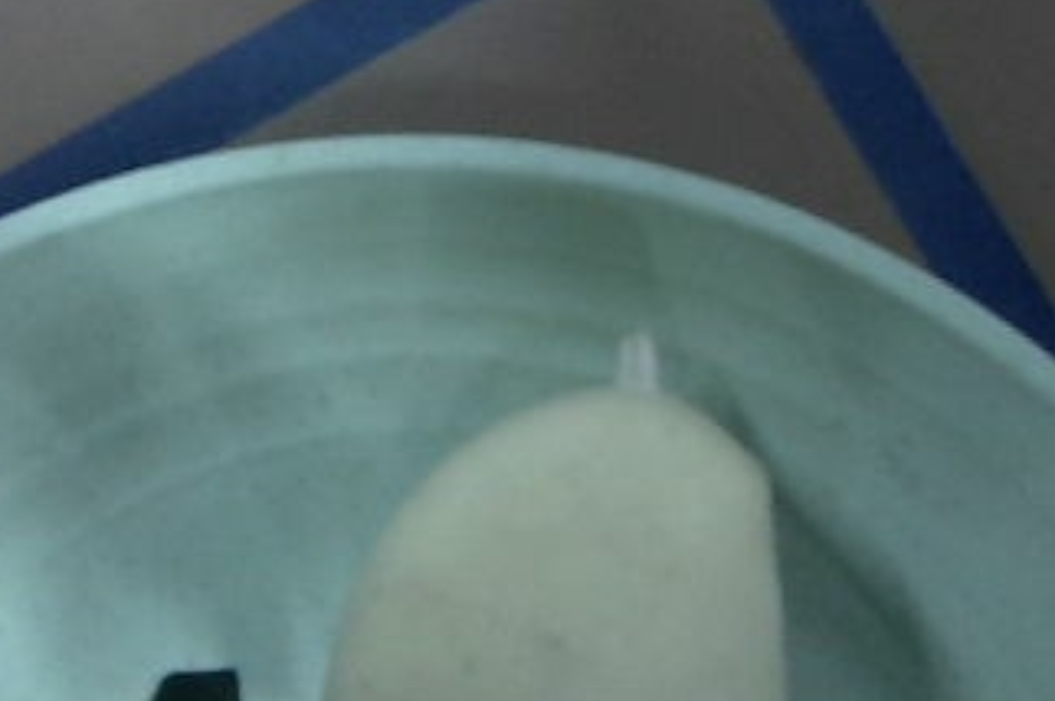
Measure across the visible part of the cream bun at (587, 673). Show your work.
Actual size ≈ 4.1 cm
Endpoints: (327, 691), (785, 660)
Size in the image = √((785 - 327)² + (691 - 660)²) = 459 px
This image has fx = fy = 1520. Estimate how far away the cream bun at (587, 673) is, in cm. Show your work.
Distance from the camera = focal length × actual size / size in the image = 1520 × 4.1 / 459 = 13.6 cm
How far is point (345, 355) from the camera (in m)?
0.17
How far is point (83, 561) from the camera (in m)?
0.17
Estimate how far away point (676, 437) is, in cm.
13.7
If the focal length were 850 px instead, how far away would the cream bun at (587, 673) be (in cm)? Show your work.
Distance from the camera = focal length × actual size / size in the image = 850 × 4.1 / 459 = 7.6 cm
